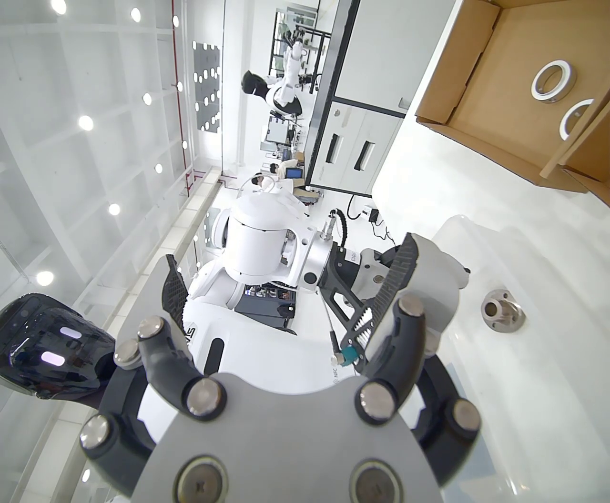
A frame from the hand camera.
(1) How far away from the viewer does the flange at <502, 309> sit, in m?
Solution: 0.3 metres
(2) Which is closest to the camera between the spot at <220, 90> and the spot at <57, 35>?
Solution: The spot at <57, 35>
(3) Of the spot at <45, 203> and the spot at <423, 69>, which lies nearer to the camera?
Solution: The spot at <423, 69>
